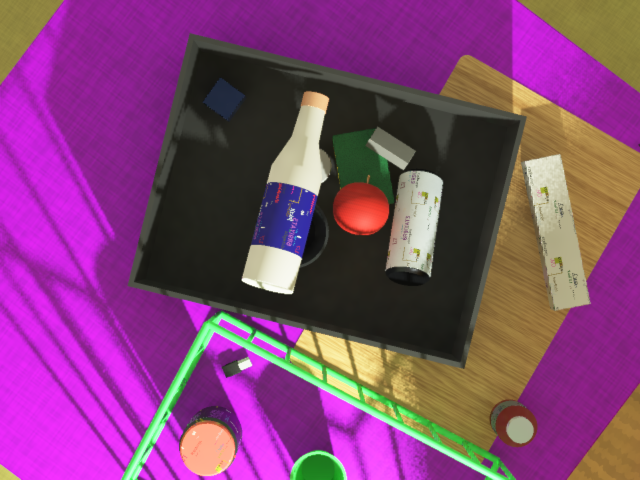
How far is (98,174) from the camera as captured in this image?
1.856 metres

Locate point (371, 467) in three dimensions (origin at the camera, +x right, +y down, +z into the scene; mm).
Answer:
(64, 281, 1859)

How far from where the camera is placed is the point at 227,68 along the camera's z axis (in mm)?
1850

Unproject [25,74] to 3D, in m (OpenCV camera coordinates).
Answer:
(-0.363, -0.204, 1.855)

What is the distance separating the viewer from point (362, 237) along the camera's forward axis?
1.852 meters

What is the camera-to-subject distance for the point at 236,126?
1851mm

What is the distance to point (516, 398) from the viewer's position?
185.7cm

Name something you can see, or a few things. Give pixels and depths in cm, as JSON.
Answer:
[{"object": "can", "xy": [414, 227], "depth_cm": 177.5}, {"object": "bottle", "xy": [288, 203], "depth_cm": 170.2}]

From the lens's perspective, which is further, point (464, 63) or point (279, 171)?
point (464, 63)

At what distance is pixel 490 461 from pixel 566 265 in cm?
26.1

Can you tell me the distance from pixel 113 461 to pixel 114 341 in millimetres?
148

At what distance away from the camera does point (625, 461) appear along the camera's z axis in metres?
2.428

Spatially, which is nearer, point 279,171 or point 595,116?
point 279,171

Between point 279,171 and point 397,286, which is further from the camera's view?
point 397,286

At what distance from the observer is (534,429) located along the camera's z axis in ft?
5.824

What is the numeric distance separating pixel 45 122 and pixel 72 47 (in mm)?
98

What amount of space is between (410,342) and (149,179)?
1.244 feet

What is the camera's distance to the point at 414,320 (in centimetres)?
185.3
